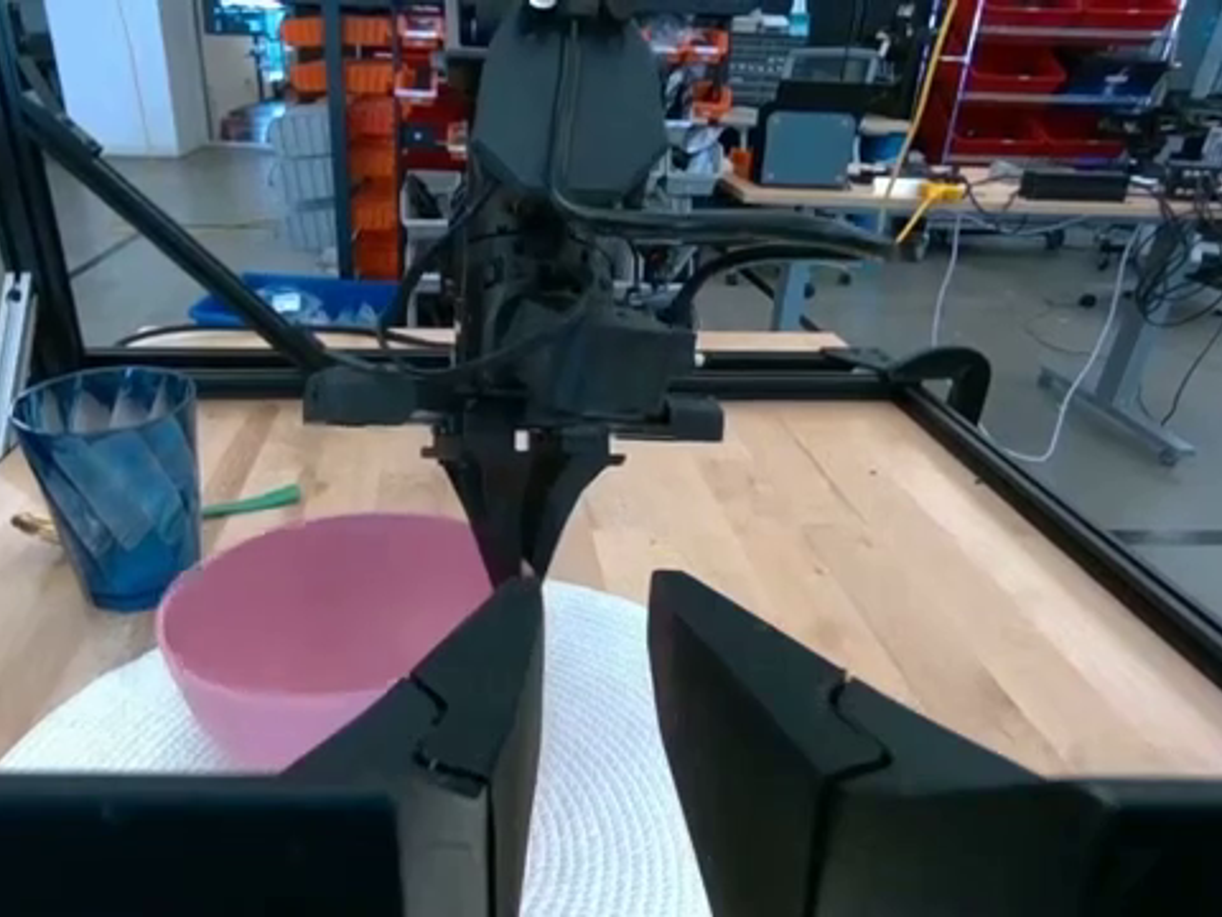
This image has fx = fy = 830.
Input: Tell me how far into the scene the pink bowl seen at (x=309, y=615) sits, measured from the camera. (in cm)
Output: 39 cm.
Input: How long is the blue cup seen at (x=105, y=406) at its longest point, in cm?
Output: 13 cm.
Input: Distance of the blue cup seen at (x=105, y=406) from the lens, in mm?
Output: 465 mm.
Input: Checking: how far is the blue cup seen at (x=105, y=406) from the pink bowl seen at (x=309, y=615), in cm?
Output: 19 cm.
